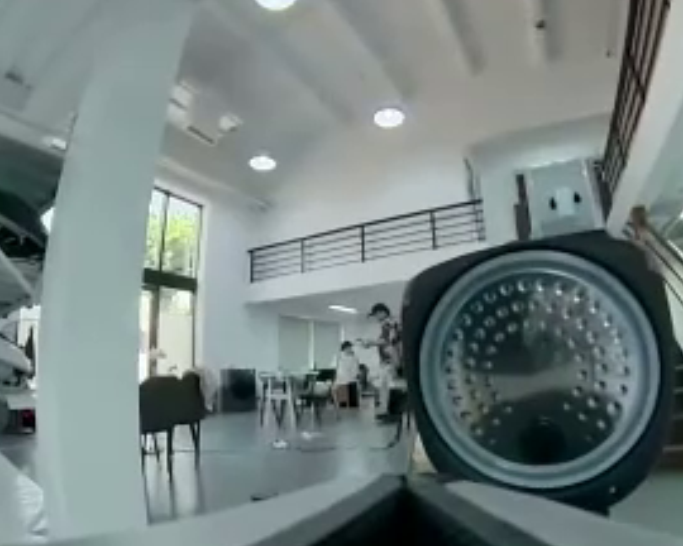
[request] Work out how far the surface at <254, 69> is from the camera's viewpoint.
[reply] Approximately 5.73 m.
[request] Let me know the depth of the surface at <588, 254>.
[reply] Approximately 0.30 m.
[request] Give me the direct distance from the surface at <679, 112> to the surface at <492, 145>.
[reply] Approximately 4.46 m.
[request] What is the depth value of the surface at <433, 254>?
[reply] Approximately 6.39 m.
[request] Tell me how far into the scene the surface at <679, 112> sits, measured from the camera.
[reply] Approximately 1.89 m.
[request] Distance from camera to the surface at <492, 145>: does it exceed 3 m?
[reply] Yes.
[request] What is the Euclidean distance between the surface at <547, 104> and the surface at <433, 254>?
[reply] Approximately 3.35 m.
